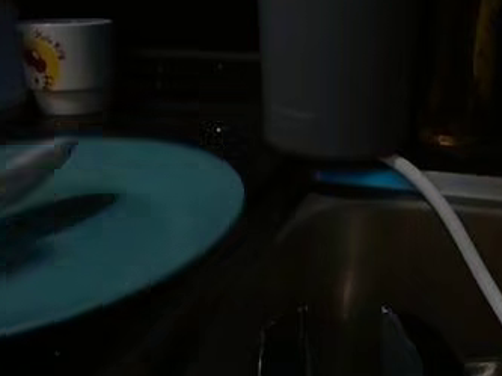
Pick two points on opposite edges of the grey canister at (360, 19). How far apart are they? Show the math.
Actual size ≈ 11.3 cm
Edges: (260, 19), (421, 19)
Size in pixels = 421 - 260 = 161 px
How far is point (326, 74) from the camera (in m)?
0.411
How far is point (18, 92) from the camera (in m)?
0.551
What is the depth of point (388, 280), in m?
0.439
